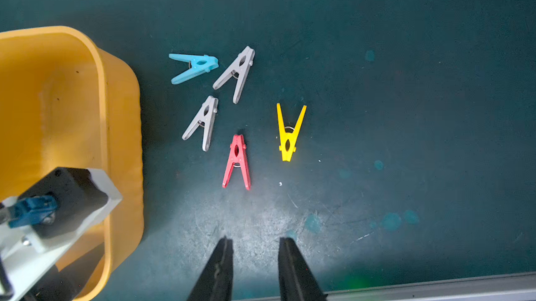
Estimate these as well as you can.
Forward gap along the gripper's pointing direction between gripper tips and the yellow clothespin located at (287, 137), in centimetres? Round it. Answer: 14 centimetres
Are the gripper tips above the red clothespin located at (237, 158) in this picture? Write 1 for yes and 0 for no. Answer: 0
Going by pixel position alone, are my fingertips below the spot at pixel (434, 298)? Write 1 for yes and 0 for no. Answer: 0
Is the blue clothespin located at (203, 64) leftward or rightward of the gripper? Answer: Left
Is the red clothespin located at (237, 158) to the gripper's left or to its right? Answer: Left
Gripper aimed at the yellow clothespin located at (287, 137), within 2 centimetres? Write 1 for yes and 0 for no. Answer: 0
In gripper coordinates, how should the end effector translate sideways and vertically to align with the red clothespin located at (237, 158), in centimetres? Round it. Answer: 2 centimetres left and 4 centimetres down
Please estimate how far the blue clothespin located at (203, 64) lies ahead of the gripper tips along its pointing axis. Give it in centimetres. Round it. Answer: 19 centimetres
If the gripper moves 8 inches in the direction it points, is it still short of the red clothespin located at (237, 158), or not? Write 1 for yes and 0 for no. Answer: 0
